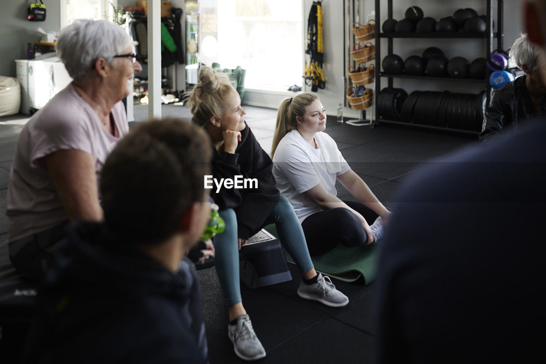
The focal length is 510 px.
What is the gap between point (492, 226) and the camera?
1.50 feet

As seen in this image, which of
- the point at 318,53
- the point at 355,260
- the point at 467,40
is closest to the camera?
the point at 355,260

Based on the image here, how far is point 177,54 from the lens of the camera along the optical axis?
33.0ft

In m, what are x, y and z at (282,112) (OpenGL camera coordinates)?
(0.05, 0.38, -2.82)

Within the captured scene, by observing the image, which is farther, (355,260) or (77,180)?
(355,260)

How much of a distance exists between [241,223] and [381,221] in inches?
36.7

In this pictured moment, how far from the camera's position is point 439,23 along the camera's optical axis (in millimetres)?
6082

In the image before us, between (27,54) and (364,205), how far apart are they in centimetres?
720

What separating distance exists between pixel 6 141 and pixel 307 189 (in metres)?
4.83

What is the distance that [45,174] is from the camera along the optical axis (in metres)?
1.57

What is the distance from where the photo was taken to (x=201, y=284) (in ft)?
8.74

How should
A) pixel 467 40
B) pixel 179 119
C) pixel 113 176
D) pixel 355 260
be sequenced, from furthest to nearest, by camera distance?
1. pixel 467 40
2. pixel 355 260
3. pixel 179 119
4. pixel 113 176

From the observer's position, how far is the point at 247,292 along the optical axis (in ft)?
8.34

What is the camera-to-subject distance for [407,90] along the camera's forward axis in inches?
284

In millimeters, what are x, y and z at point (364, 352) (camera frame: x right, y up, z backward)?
(358, -666, -2016)

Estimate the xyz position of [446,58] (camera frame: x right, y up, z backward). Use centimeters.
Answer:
(217, 154, -643)

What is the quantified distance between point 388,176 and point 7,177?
11.3ft

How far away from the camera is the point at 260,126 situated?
286 inches

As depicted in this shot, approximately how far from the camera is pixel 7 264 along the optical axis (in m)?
1.60

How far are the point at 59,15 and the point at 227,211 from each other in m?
8.27

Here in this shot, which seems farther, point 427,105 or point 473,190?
point 427,105

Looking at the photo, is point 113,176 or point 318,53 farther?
point 318,53

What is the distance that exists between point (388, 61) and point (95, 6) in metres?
6.11
